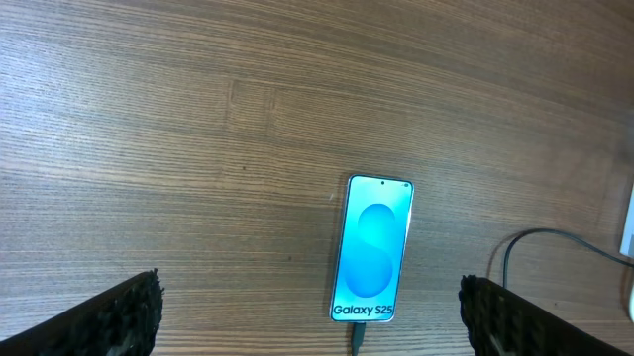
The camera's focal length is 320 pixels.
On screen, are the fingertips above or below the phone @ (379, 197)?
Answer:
below
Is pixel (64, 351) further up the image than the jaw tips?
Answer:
no
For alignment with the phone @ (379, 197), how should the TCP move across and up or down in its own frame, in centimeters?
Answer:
6.1 cm to the right and 8.1 cm down
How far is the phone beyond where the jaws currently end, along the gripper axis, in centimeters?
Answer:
approx. 20.2 cm
